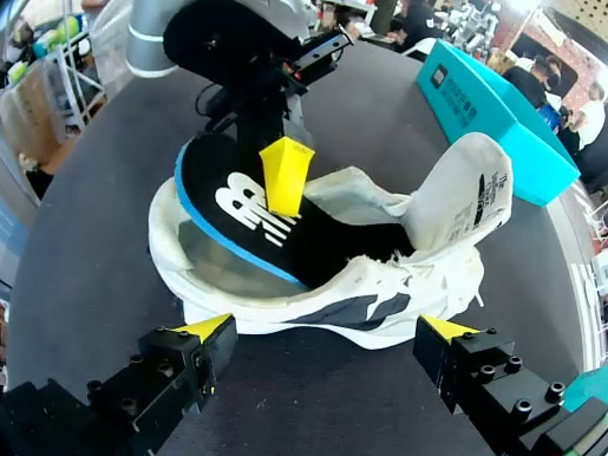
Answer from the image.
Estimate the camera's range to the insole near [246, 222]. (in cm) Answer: 11.5
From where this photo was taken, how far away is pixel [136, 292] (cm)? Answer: 18.5
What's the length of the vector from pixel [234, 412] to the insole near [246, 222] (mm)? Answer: 158
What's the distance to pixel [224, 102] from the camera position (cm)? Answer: 16.6
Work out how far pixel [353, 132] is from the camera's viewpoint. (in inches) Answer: 13.5
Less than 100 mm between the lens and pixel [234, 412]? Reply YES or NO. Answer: NO
